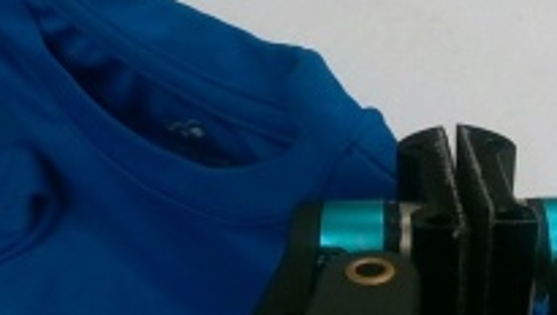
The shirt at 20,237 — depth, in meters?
0.255 meters

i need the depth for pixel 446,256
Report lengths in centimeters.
8.2 centimeters

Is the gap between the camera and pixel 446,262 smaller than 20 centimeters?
yes

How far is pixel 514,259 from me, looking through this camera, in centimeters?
7.9 centimeters

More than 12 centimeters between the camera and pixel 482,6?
yes

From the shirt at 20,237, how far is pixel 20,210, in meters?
0.012 meters

